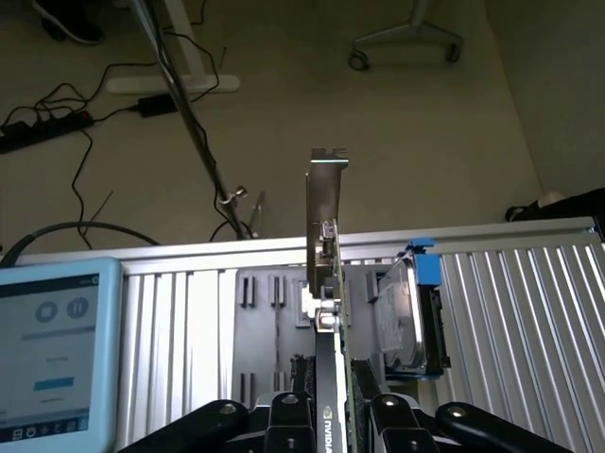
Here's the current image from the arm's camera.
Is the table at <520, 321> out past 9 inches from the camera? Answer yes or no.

Yes.

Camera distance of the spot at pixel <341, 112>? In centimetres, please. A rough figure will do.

158 centimetres, roughly.

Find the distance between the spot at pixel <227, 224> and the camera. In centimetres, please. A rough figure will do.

It's about 138 centimetres away.

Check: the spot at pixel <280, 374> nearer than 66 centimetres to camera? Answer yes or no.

Yes.

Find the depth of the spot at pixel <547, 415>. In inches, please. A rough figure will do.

Its depth is about 16 inches.

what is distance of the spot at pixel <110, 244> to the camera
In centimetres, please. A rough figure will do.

Roughly 136 centimetres from the viewpoint.

